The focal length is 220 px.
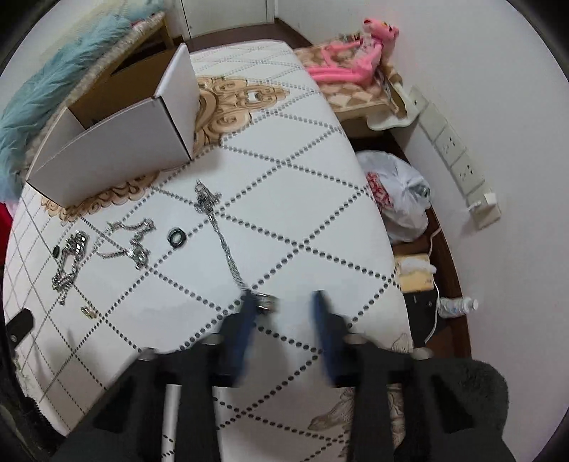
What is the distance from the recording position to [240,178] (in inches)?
6.25

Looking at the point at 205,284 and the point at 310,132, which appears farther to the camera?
the point at 310,132

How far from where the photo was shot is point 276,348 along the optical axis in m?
0.119

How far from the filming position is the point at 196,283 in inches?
5.22

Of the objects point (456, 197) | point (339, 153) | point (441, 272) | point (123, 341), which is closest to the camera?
point (123, 341)

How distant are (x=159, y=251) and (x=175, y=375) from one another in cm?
10.0

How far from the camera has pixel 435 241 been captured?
55.6cm

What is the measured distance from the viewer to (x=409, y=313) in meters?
0.509

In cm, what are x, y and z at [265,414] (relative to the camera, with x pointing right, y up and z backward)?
(-1.0, -10.6, -10.4)

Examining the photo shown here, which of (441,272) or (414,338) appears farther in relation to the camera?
(441,272)

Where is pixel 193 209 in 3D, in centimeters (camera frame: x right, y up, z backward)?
(-6.5, 2.3, -15.0)

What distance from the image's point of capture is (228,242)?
0.465 ft

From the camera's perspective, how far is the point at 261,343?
12.0 cm

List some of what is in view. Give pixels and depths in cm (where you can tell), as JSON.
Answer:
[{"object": "white plastic bag", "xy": [402, 199], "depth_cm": 46.4}, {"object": "pink plush toy", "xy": [368, 62], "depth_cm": 42.8}, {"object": "long thin necklace", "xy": [225, 248]}]

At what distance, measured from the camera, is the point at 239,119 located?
7.21 inches

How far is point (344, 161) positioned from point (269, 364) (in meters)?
0.156

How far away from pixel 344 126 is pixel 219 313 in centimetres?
60.8
